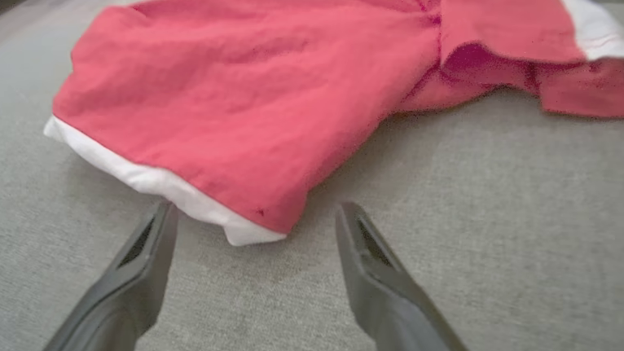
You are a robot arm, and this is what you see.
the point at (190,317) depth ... 15.8 cm
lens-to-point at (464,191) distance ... 18.6 cm
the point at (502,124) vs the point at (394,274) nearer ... The point at (394,274)
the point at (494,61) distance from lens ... 21.6 cm
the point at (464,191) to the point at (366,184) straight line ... 4.1 cm
